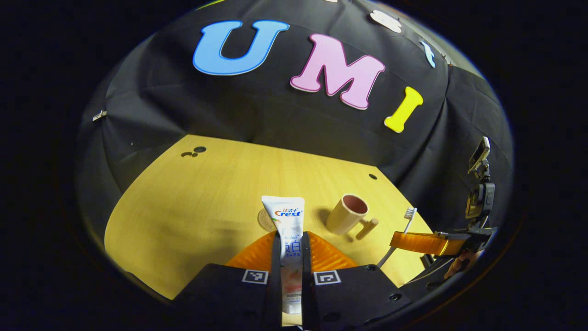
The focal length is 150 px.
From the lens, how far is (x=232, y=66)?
363 mm

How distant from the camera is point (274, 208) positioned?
127 mm

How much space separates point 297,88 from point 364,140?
17.61 inches

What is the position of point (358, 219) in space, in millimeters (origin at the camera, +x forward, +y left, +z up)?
(298, -147, -129)

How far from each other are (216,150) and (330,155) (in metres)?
0.552

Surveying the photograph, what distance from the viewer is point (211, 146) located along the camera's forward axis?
1.789 ft

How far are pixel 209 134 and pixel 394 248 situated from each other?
0.784 metres

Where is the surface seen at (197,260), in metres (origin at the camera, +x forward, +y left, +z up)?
(0.183, 0.184, -0.197)

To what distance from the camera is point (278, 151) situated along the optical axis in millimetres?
672

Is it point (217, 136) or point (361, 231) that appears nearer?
point (361, 231)

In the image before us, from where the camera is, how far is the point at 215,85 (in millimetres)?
412

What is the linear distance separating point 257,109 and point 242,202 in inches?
16.26

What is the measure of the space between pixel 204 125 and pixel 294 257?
67.5 cm

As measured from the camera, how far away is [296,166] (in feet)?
1.958

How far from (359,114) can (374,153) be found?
0.969 feet

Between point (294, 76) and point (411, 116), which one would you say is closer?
point (294, 76)

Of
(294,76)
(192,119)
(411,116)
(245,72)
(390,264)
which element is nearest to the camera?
(390,264)

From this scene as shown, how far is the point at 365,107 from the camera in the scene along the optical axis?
0.556 m

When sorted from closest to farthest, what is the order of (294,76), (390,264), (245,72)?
1. (390,264)
2. (245,72)
3. (294,76)

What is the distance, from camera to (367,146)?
720 millimetres

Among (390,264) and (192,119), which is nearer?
(390,264)

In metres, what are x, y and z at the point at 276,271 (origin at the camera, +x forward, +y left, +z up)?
(0.070, 0.011, -0.071)

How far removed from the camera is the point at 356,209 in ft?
1.113
